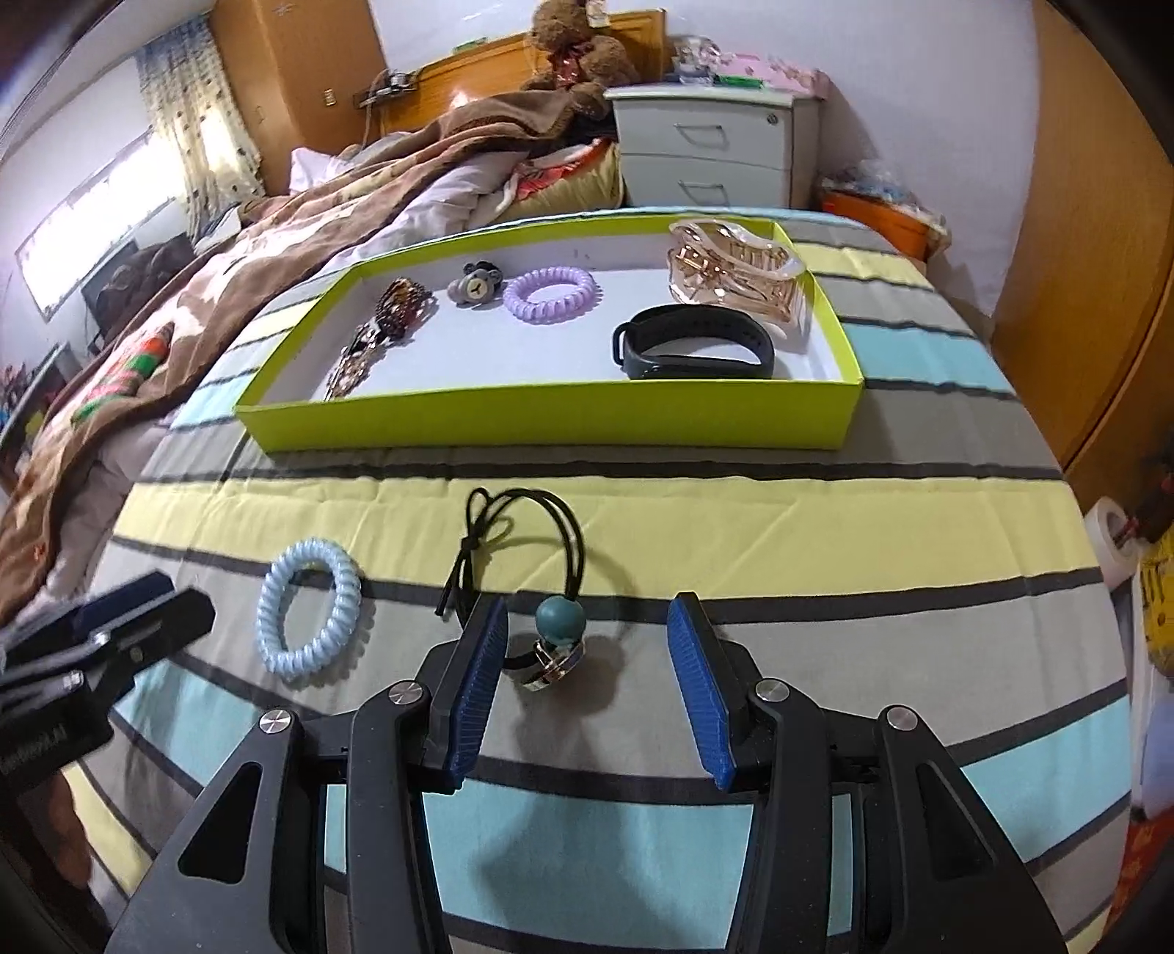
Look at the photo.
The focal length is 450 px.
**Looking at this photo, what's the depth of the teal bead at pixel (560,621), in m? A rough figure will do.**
~0.11 m

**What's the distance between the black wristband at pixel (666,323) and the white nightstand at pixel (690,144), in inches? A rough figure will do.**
~33 in

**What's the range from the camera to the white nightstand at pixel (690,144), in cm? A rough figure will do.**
~70 cm

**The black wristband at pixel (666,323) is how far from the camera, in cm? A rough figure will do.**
~18 cm

